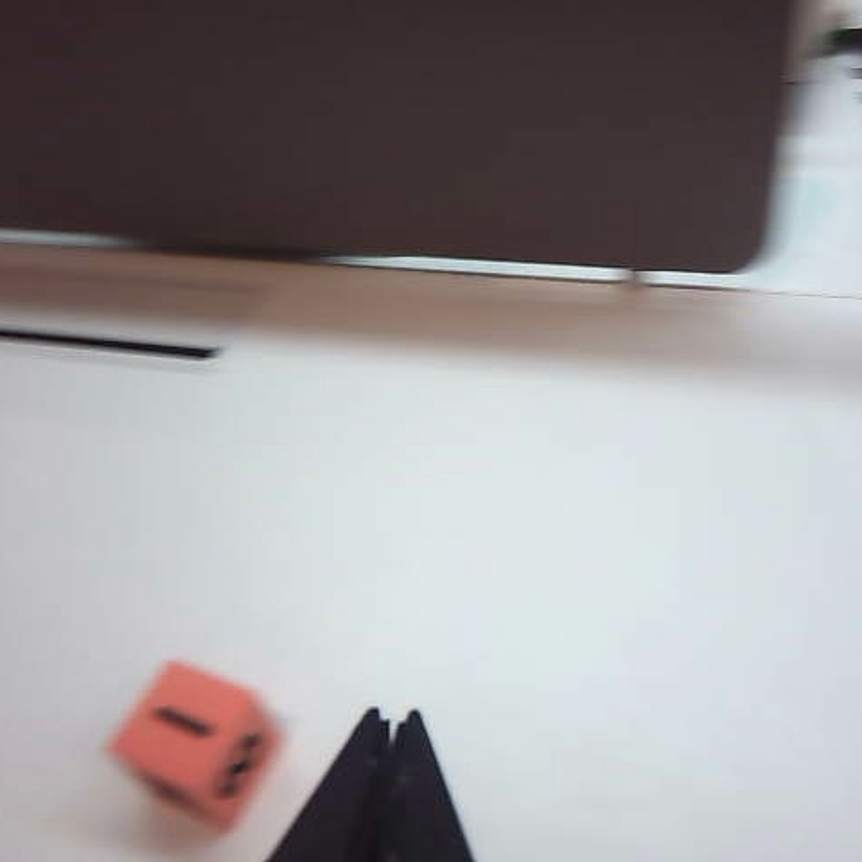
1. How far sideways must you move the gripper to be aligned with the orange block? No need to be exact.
left by 0.12 meters
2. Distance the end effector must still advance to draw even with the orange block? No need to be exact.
0.18 meters
